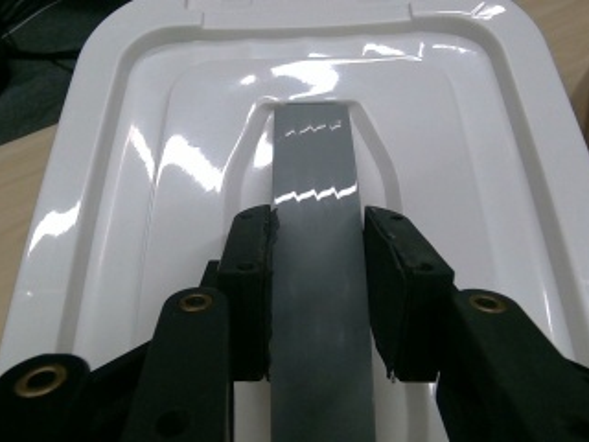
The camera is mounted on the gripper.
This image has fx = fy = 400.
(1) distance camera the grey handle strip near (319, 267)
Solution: about 0.100m
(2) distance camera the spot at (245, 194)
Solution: about 0.125m
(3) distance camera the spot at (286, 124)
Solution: about 0.125m
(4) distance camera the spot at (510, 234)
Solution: about 0.117m
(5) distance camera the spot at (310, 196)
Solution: about 0.111m
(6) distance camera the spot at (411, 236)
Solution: about 0.088m
